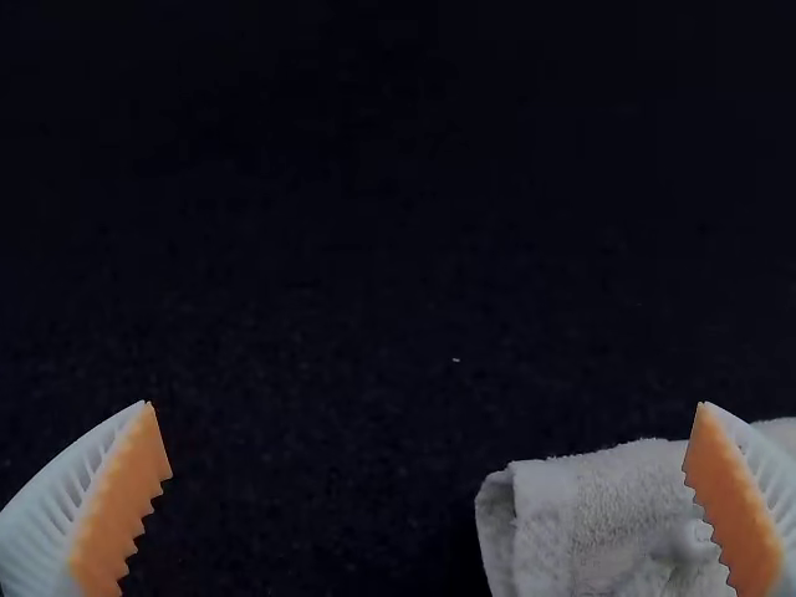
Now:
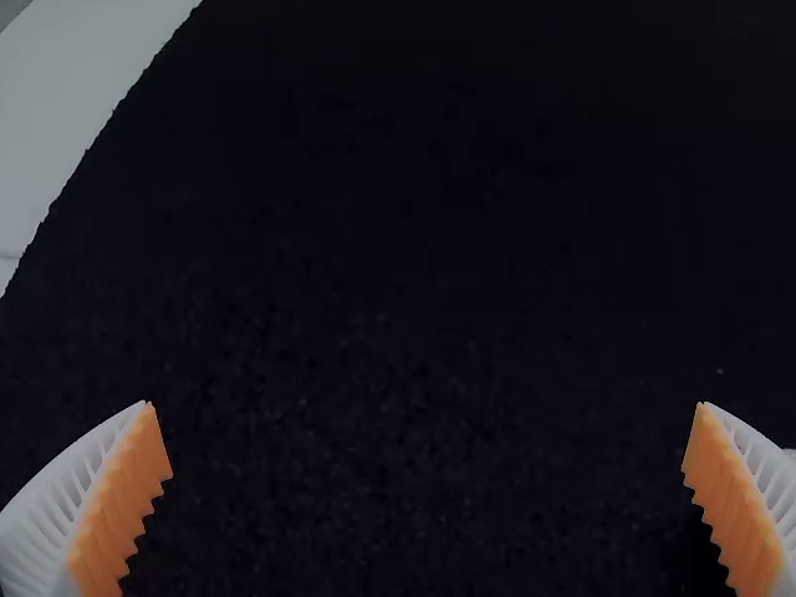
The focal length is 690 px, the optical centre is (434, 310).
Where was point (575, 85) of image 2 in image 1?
[297, 45]
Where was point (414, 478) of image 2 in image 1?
hidden
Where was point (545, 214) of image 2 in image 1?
[240, 206]
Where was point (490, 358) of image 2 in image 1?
[174, 390]
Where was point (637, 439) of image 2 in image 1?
[347, 462]
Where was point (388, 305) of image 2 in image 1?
[75, 346]
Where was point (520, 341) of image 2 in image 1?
[205, 364]
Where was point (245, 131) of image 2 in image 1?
out of view
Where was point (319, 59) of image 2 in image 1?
[38, 80]
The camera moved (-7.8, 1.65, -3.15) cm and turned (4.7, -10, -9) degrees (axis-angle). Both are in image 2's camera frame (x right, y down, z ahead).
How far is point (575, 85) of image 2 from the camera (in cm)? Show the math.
In image 1: (297, 45)
Lens distortion: too large to triangulate
Depth by eye ≈ 39.0 cm
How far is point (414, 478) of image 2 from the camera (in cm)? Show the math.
In image 1: hidden, so can't triangulate
Depth by eye ≈ 23.3 cm
